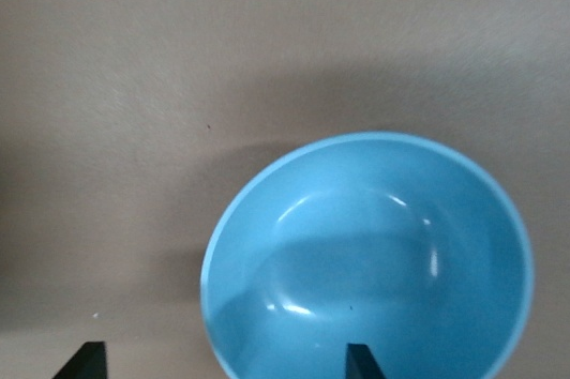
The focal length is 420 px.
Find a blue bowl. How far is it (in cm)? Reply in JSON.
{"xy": [378, 240], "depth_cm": 21.4}
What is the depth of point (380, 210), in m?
0.209
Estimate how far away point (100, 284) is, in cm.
22.7
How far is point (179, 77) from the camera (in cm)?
20.1
